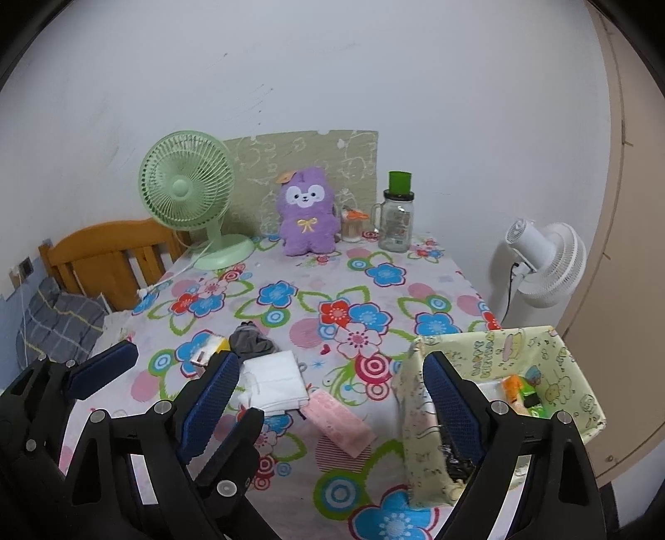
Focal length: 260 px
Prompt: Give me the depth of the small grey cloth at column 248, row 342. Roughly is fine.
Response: 323 mm.

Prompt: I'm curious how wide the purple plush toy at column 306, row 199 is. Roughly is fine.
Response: 127 mm wide.

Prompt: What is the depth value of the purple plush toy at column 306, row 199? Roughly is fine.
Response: I'd say 572 mm.

